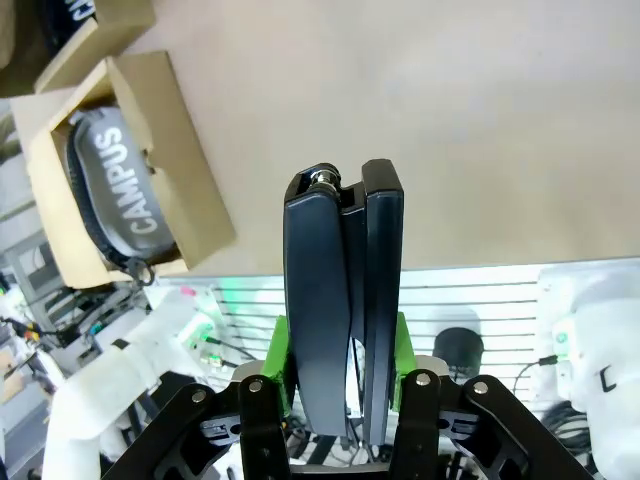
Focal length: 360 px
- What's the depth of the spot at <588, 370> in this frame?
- 35.4 centimeters
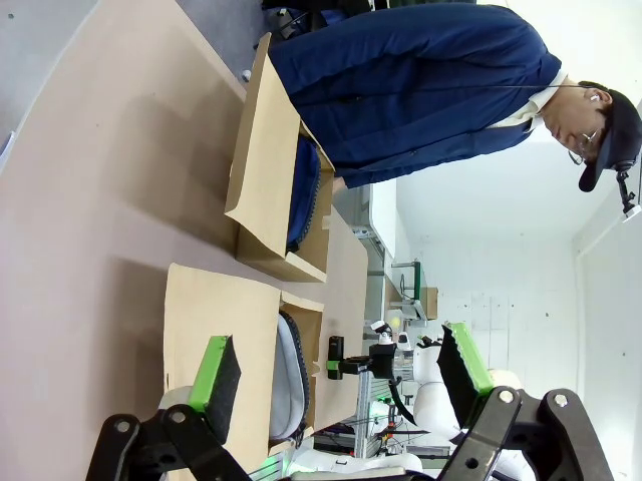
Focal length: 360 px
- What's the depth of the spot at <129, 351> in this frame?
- 35.1 centimeters
